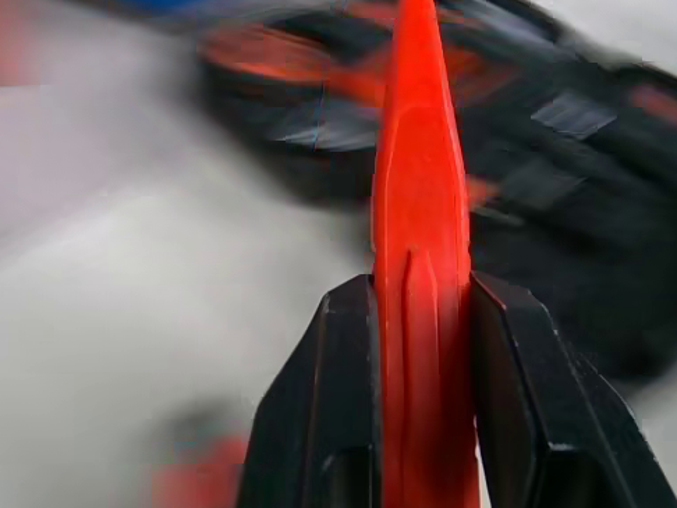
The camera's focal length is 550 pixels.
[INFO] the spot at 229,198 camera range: 252 mm
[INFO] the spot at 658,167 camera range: 268 mm
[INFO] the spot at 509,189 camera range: 241 mm
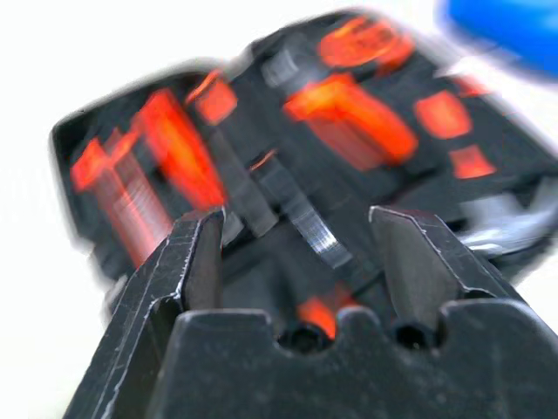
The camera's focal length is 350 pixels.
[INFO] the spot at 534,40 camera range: 237 mm
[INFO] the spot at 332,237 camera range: 186 mm
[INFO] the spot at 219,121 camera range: 225 mm
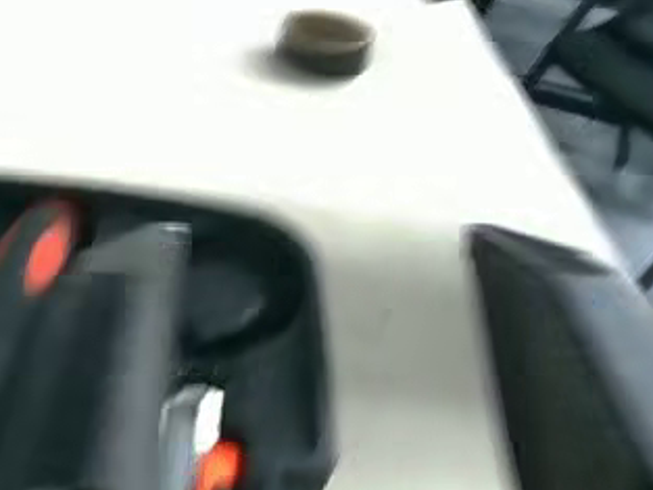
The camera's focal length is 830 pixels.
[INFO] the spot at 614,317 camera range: 78 mm
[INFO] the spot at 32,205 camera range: 262 mm
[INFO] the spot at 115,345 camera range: 75 mm
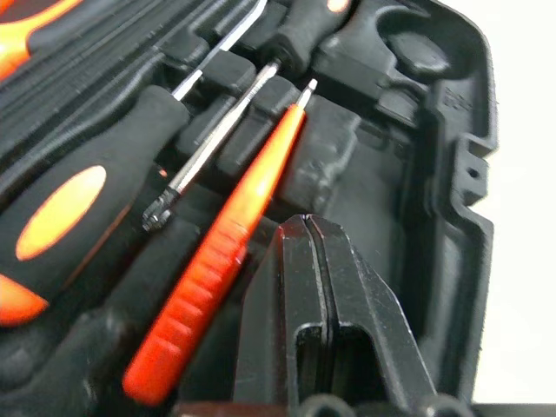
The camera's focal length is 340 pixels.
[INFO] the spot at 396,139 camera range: 149 mm
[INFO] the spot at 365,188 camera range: 135 mm
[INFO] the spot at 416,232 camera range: 120 mm
